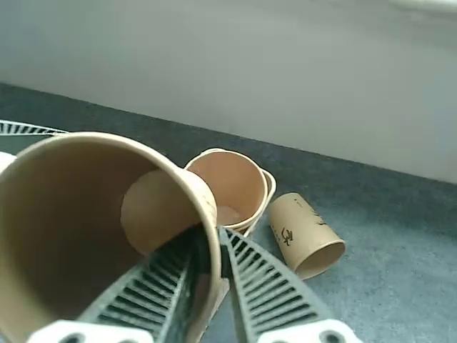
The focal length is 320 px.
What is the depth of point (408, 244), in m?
0.430
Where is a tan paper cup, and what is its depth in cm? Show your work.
Pixel: (310, 246)
Endpoints: (282, 253), (319, 216)
Size in pixels = sqrt((319 - 282)^2 + (253 - 216)^2) = 52 px
Physical size: about 6.3 cm
Depth = focal length * physical size / size in pixels = 320 * 6.3 / 52 = 38.8 cm
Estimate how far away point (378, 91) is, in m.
0.397
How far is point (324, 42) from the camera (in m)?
0.364
